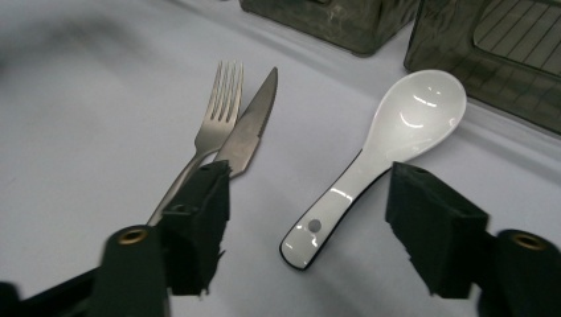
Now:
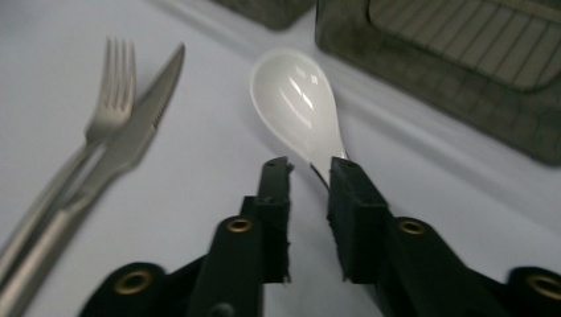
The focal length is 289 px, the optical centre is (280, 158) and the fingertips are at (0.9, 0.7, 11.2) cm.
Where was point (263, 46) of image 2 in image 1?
[352, 69]
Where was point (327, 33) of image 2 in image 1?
[416, 58]
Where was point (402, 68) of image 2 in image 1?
[501, 89]
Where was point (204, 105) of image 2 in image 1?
[303, 120]
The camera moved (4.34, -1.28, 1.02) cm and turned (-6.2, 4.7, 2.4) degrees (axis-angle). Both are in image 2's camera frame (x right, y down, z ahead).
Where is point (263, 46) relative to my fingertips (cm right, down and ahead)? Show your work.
Match in image 1: (352, 69)
Lens distortion: small
With the camera's turn undone = (352, 69) rotated by (6.2, -4.7, -2.4) degrees = (325, 33)
Shift in x = 325 - 263 = 62 px
Pixels from centre = 325 - 280 = 45 px
Depth = (focal length × move right - pixels from centre × move ahead) / shift = (289 × 4.34 - 45 × 1.02) / 62 = (1254.26 - 45.9) / 62 = 1208.36 / 62 = 19.5 cm
Right of the camera = (x - centre x) × depth / focal length = (263 - 280) × 19.5 / 289 = -1.1 cm
Down from the camera = (y - centre y) × depth / focal length = (46 - 158) × 19.5 / 289 = -7.6 cm
From the fingertips = (right, down, depth) - fingertips = (-1.1, -7.6, 19.5) - (0.9, 0.7, 11.2) = (-2.0, -8.3, 8.3) cm
Between the fingers? no
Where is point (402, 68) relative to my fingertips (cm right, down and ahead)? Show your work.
Match in image 1: (501, 89)
Lens distortion: small
With the camera's turn undone = (501, 89) rotated by (6.2, -4.7, -2.4) degrees = (468, 51)
Shift in x = 468 - 402 = 66 px
Pixels from centre = 468 - 280 = 188 px
Depth = (focal length × move right - pixels from centre × move ahead) / shift = (289 × 4.34 - 188 × 1.02) / 66 = (1254.26 - 191.76) / 66 = 1062.5 / 66 = 16.1 cm
Right of the camera = (x - centre x) × depth / focal length = (402 - 280) × 16.1 / 289 = 6.8 cm
Down from the camera = (y - centre y) × depth / focal length = (68 - 158) × 16.1 / 289 = -5.0 cm
From the fingertips = (right, down, depth) - fingertips = (6.8, -5.0, 16.1) - (0.9, 0.7, 11.2) = (5.9, -5.7, 4.9) cm
Between the fingers? no
